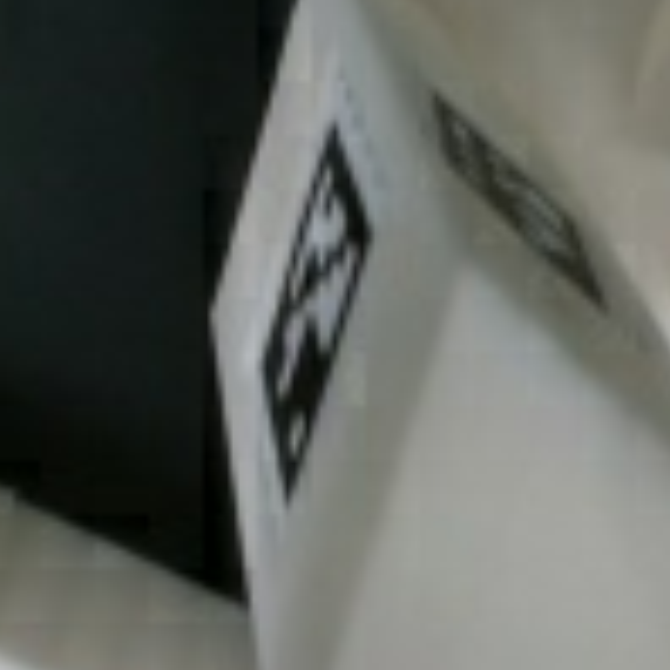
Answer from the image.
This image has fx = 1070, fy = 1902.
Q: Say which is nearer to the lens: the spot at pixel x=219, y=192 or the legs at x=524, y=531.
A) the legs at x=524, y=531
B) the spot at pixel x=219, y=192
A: A
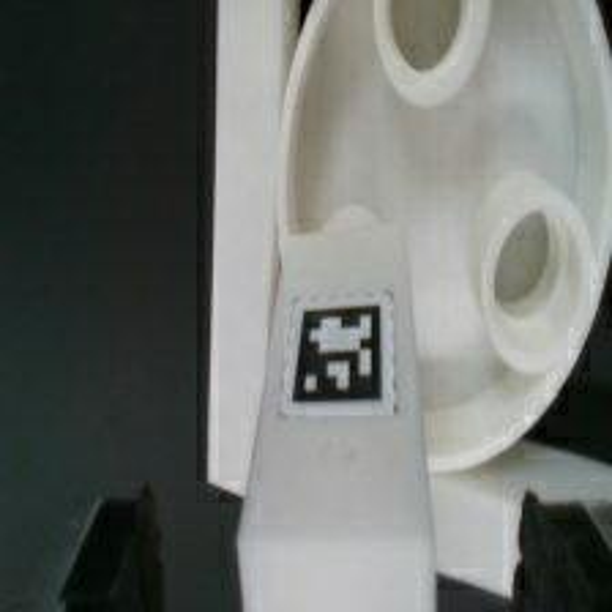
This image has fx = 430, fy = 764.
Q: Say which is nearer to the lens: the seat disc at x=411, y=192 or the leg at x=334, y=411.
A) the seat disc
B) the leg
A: B
